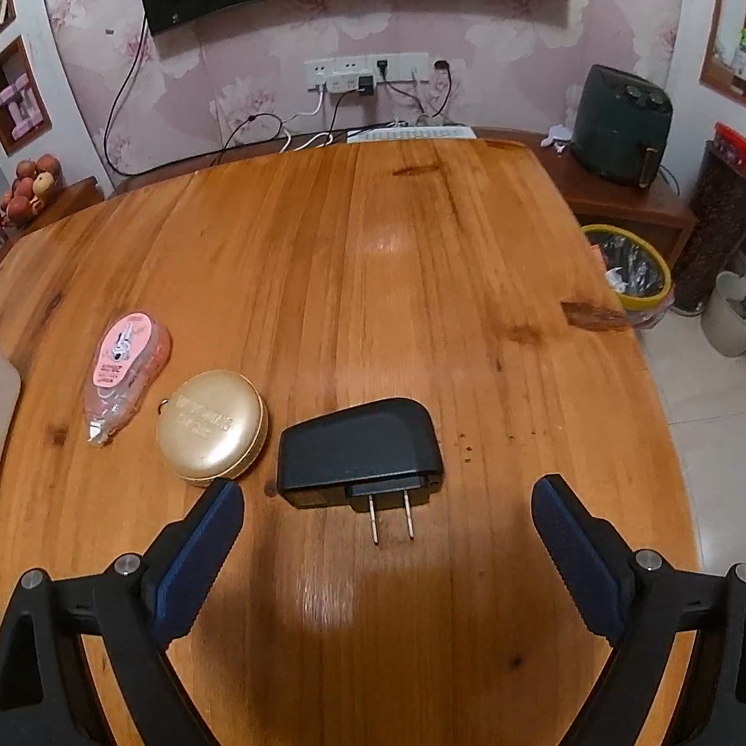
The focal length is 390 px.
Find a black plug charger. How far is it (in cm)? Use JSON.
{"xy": [358, 444], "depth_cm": 13.8}
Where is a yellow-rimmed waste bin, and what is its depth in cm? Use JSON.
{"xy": [634, 268], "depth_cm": 80.5}
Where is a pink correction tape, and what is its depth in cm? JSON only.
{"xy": [128, 361], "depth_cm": 17.5}
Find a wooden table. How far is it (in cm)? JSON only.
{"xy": [383, 274], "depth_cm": 22.0}
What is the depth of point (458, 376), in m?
0.180
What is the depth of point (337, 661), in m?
0.116
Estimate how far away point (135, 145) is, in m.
0.927
